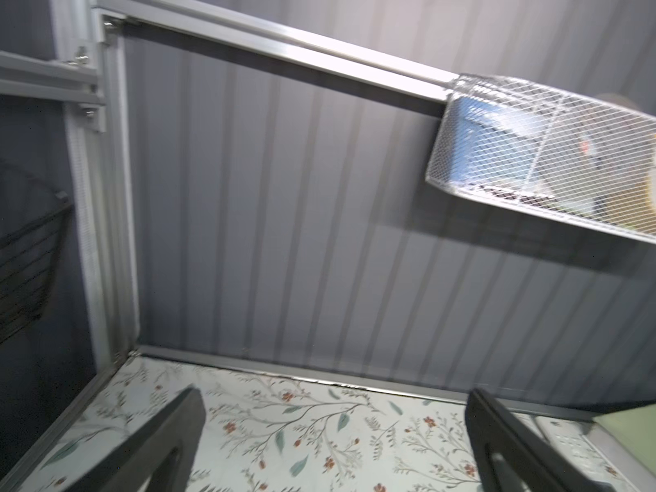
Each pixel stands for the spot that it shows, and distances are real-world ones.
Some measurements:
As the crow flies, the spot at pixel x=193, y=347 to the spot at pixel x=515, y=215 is 587 mm.
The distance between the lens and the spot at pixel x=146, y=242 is 437 mm.
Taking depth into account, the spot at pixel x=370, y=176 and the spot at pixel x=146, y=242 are 358 mm apart.
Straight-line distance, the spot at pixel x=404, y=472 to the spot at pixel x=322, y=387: 162 mm.
